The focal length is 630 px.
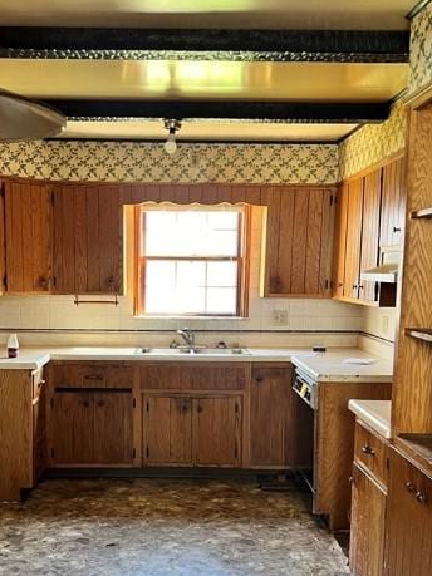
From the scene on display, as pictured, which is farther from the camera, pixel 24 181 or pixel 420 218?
pixel 24 181

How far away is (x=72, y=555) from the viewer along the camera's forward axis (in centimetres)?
329

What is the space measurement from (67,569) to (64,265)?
241 centimetres

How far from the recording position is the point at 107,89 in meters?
3.55

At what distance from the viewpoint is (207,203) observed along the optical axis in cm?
500

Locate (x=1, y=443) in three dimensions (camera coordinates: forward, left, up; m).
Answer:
(3.99, 1.41, -1.02)

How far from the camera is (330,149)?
5031 mm

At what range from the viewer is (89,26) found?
8.75 feet

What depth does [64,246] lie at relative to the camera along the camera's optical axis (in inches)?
191

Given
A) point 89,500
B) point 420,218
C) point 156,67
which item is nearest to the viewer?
point 420,218

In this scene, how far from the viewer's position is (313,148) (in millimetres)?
5023

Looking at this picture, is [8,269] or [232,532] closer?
[232,532]

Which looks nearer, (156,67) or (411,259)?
(411,259)

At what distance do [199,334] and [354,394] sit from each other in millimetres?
1675

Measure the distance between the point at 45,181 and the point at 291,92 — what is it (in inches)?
82.1

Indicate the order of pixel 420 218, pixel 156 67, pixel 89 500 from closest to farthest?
pixel 420 218, pixel 156 67, pixel 89 500

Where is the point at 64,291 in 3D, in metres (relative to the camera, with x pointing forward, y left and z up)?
(4.84, 1.17, -0.03)

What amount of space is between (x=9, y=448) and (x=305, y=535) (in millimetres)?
1967

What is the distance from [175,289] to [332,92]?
217cm

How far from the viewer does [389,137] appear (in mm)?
3888

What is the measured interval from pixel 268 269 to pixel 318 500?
6.21ft

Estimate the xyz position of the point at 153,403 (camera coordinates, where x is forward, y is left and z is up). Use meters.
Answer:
(4.57, 0.46, -0.85)

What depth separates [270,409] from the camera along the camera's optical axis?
461cm
